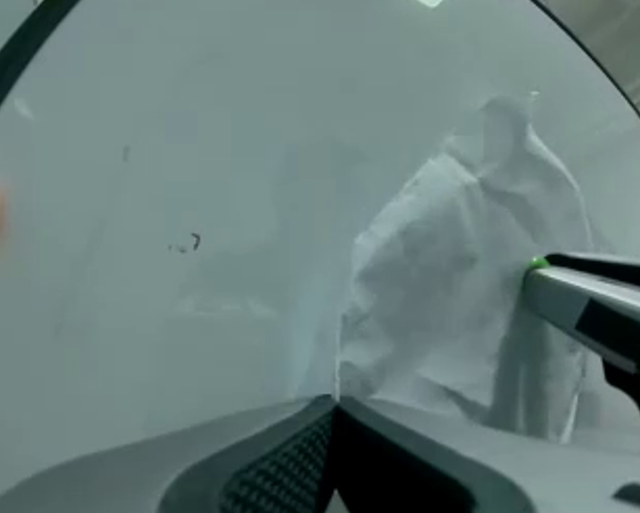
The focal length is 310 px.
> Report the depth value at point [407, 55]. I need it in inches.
7.6
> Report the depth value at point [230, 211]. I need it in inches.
5.1
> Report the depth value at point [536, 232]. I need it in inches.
7.1
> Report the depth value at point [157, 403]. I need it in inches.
4.1
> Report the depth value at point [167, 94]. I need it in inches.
5.1
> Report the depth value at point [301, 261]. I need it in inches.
5.3
